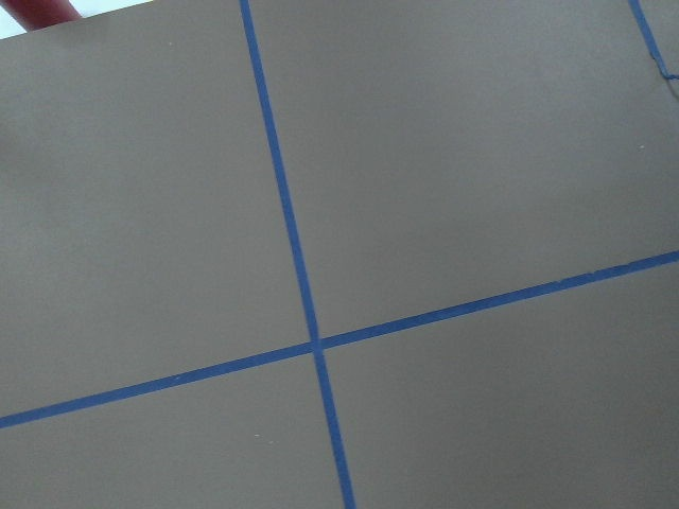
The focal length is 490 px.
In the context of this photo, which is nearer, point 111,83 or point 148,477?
point 148,477

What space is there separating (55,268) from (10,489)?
0.197 metres

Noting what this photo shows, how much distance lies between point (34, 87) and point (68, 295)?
0.218 metres

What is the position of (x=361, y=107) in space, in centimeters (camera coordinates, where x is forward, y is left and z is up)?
(48.8, -2.1, 14.8)

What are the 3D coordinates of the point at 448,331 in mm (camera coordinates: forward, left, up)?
(449, -98, -67)

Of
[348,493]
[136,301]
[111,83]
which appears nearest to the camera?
[348,493]

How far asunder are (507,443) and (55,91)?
0.548 meters

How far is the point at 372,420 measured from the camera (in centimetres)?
43.6

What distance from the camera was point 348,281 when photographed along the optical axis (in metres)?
0.458

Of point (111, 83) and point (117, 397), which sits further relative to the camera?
point (111, 83)

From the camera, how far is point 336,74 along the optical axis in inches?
19.45

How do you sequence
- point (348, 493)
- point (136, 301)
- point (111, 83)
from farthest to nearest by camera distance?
point (111, 83) → point (136, 301) → point (348, 493)

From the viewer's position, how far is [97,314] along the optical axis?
0.456 metres

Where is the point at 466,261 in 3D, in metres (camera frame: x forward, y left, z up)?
(0.460, -0.118, -0.004)

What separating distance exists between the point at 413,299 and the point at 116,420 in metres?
0.288

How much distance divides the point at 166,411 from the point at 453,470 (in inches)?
10.16

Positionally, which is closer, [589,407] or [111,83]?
[589,407]

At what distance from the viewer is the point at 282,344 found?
449mm

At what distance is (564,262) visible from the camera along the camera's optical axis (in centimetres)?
45.9

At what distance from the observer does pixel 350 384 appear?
0.442 metres

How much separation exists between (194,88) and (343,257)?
0.227 m

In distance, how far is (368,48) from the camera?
0.498m

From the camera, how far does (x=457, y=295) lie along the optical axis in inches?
17.90
